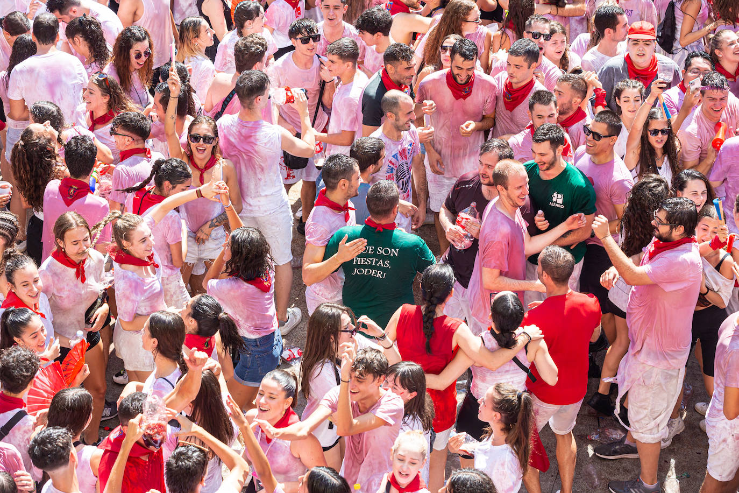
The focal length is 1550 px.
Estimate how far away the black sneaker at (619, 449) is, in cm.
1075.0
